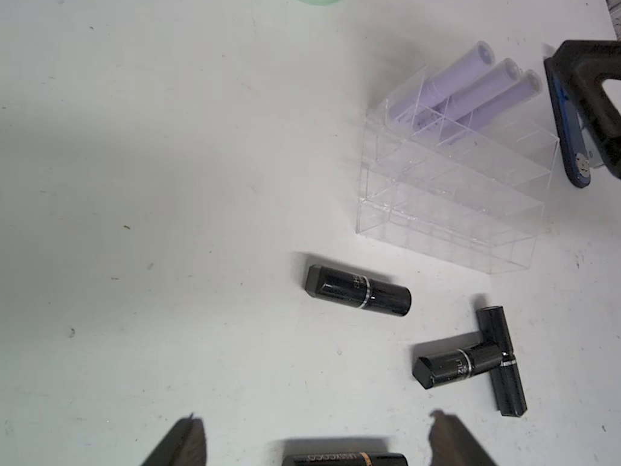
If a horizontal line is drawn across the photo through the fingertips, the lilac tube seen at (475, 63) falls above it.
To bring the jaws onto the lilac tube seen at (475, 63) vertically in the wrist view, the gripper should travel 4.9 cm up.
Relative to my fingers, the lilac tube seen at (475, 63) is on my right.
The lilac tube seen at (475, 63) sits 24.5 cm from the camera.
